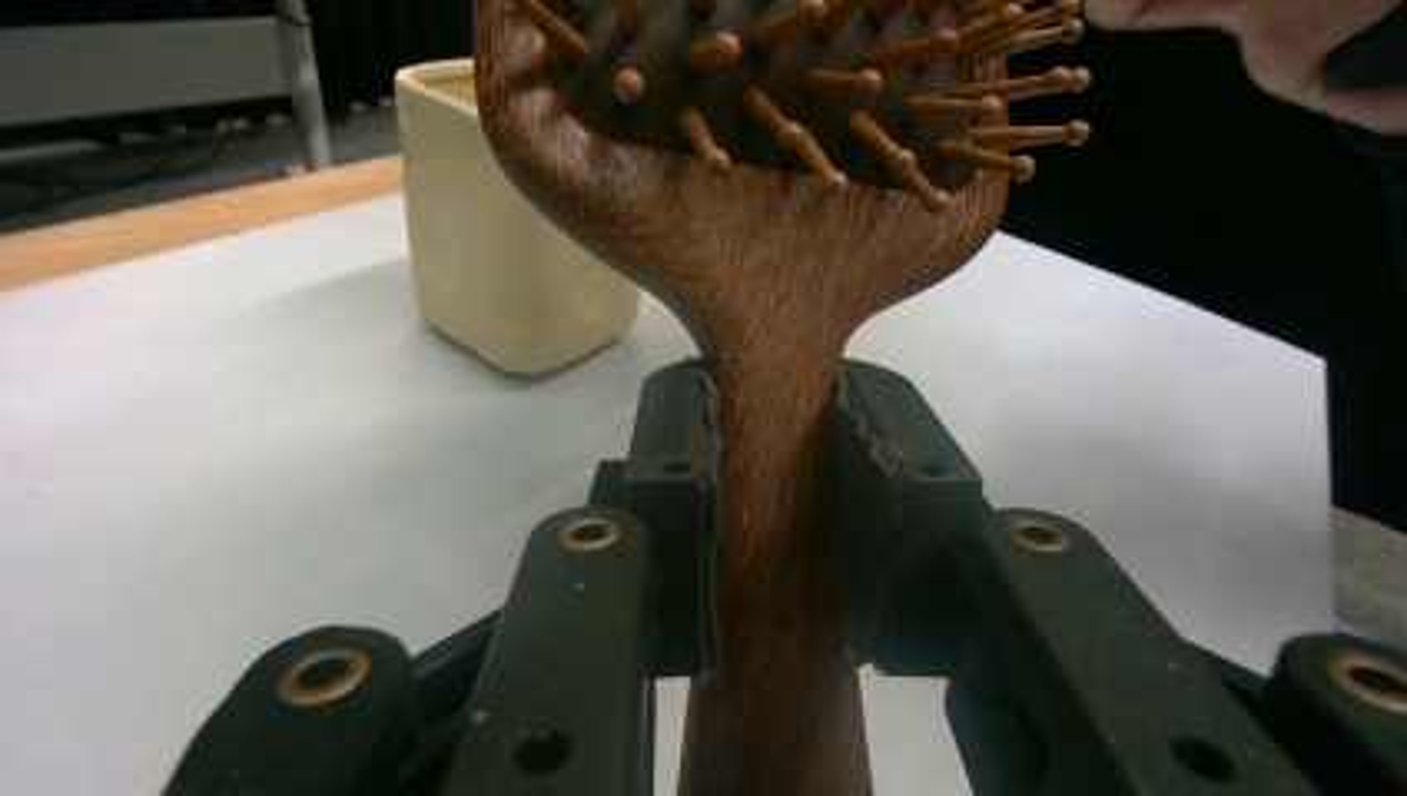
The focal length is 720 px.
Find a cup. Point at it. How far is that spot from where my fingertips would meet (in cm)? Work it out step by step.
Where the fingertips would meet: pixel (764, 446), depth: about 11.4 cm
Cup: pixel (519, 296), depth: about 28.3 cm
Forward = object depth - fingertip depth = 28.3 - 11.4 = 16.9 cm
Right of the fingertips: about -8.2 cm
Down from the fingertips: about -4.8 cm
Straight-line distance = sqrt(forward^2 + right^2 + down^2) = sqrt(16.9^2 + (-8.2)^2 + (-4.8)^2) = 19.4 cm
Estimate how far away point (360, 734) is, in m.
0.05
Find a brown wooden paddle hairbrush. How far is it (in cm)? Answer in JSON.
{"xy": [758, 140], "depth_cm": 7.8}
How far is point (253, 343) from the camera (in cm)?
30.5
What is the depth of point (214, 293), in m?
0.33
